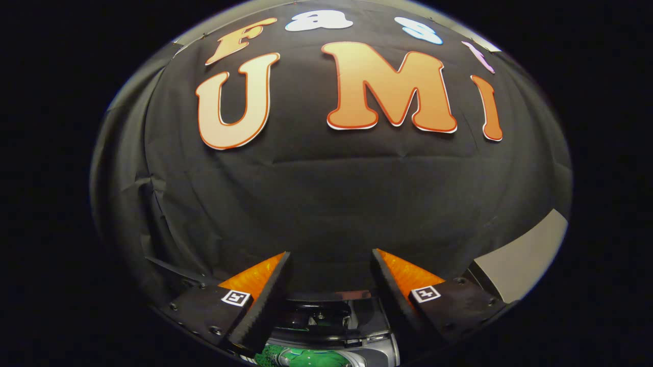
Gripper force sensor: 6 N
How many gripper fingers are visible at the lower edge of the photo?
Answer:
Two fingers
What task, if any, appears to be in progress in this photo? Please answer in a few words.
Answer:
No clear task; gripper facing letters
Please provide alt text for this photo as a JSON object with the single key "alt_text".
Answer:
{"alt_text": "Fisheye view from a gripper facing a black cloth with decorative cut-out letters on it"}
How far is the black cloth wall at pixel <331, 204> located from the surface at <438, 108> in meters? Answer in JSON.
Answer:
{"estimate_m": 0.429}
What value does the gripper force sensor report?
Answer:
The gripper force sensor reports 6 N.
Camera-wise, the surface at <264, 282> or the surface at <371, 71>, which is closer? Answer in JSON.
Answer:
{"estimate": "surface at <264, 282>"}
